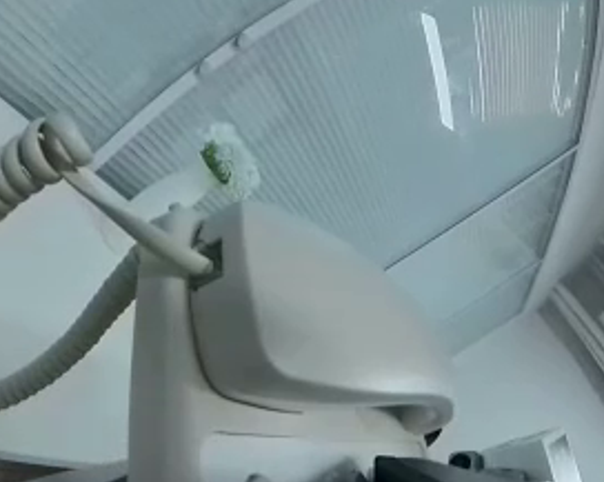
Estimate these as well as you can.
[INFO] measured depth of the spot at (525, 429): 98.0 in
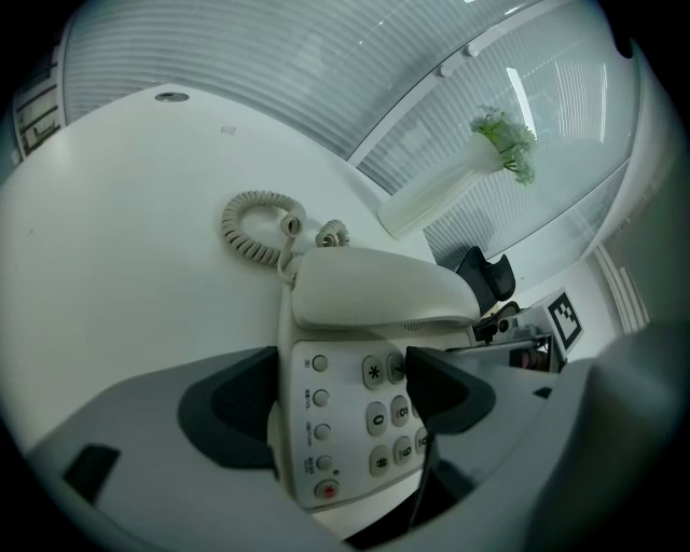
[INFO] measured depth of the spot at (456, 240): 28.5 in
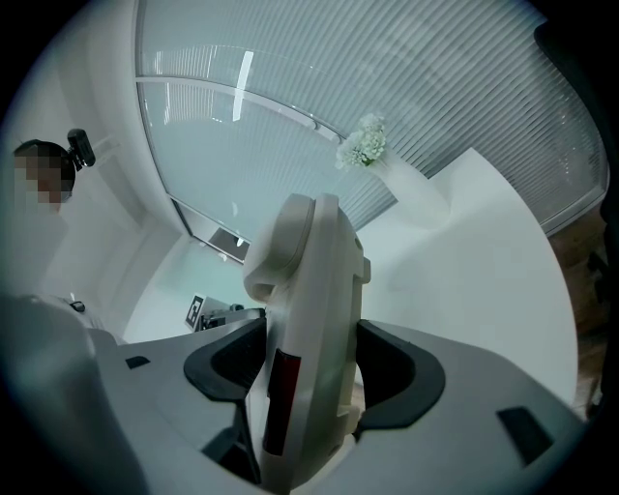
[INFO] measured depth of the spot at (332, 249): 3.4 in
